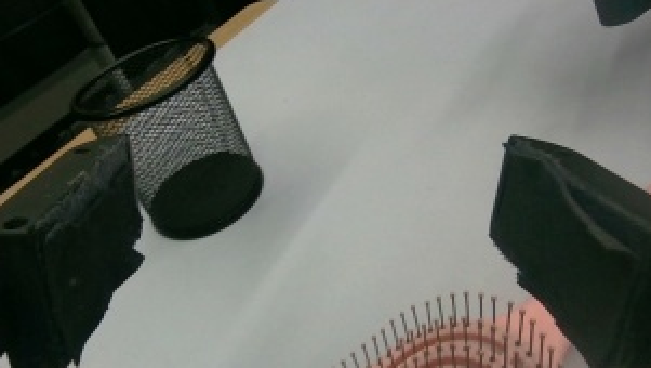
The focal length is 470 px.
> What's the camera's distance to the surface at [3, 256], in centimeters? No need to be exact. Format: JSON
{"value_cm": 6}
> Could you work out the distance between the surface at [50, 63] and the surface at [474, 228], in centimeters? No need to be exact. Format: JSON
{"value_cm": 176}
> For this image, is the surface at [50, 63] less than 400 cm away from the camera? Format: JSON
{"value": true}
> Does the camera see the surface at [496, 159] at a greater distance than the surface at [424, 5]? Format: JSON
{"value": false}
> depth of the surface at [213, 5]
[centimeters] No need to be exact. Format: JSON
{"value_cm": 152}
> Camera-to-surface at [474, 228] range, in centimeters? No need to be exact. Format: JSON
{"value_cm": 25}
> How far does the camera sit from the surface at [347, 59], in centimeters? No need to be exact. Format: JSON
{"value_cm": 43}
> Measure how far the surface at [424, 5] and the surface at [3, 256] are from each other. [centimeters] No need to be exact. Format: JSON
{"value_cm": 47}
